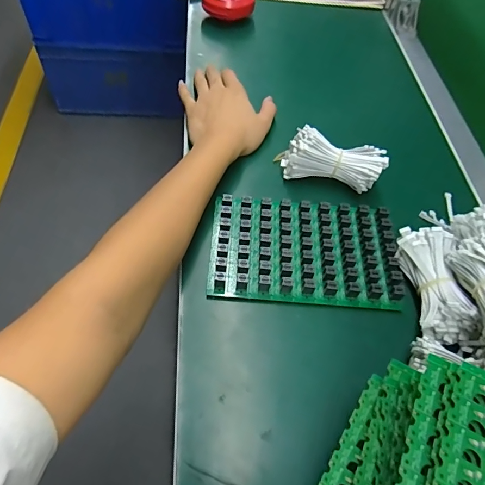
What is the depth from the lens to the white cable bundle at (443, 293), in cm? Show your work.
Opposite edges: (421, 227), (460, 344)
Physical size parallel to the image plane ≈ 11.6 cm
Size in the image = √((460 − 421)² + (344 − 227)²) = 123 px
Focal length ≈ 390 px
Distance = focal length × physical size / size in the image = 390 × 11.6 / 123 = 36.8 cm
